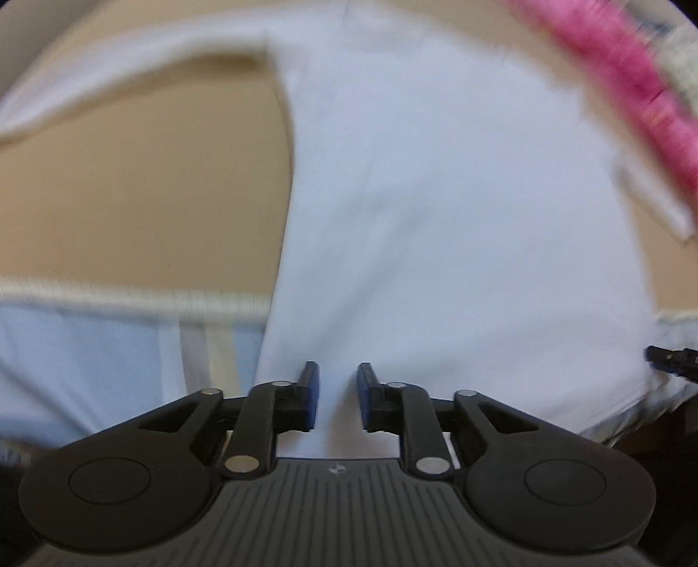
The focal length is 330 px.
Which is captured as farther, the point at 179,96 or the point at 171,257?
the point at 179,96

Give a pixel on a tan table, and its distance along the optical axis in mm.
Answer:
(144,196), 185 mm

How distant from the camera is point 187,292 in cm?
16.9

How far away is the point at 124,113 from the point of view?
206 mm

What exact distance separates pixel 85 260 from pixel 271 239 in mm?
126

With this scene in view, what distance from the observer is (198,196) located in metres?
0.19

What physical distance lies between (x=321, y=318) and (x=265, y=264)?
0.162 ft

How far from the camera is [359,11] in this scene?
31.6 cm

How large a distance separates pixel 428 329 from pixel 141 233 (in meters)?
0.18

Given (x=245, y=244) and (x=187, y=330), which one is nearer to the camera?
(x=187, y=330)

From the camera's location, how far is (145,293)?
0.534 feet

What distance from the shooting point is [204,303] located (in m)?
0.17

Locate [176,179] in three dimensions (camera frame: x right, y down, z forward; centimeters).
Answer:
(-11.3, -7.6, 19.4)

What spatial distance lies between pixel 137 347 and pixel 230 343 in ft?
0.18

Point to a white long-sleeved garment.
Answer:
[436,196]

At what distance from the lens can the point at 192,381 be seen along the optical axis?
0.15 meters

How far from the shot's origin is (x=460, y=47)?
324 mm

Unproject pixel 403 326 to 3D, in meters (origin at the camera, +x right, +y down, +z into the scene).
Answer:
(0.033, 0.019, 0.169)

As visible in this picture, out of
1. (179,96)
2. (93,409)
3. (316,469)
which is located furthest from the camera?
(179,96)
